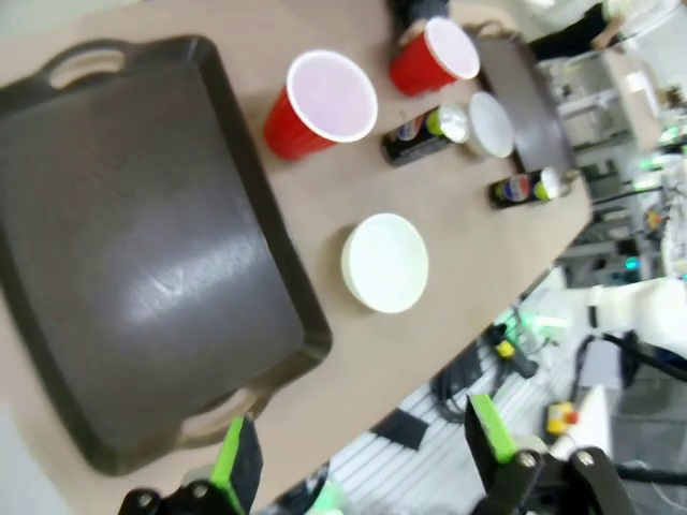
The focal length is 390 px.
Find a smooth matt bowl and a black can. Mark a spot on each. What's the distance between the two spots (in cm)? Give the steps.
Smooth matt bowl: at (384, 262), depth ≈ 43.6 cm
Black can: at (440, 128), depth ≈ 41.2 cm
Offset in the image plane ≈ 16.4 cm
Depth offset = 43.6 − 41.2 = 2.4 cm
Distance = √(offset in the image plane² + depth offset²) = √(16.4² + 2.4²) = 16.6 cm
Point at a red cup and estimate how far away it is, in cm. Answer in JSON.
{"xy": [440, 58], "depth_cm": 44.3}
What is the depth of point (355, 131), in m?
0.366
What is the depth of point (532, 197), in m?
0.550
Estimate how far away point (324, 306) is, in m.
0.441
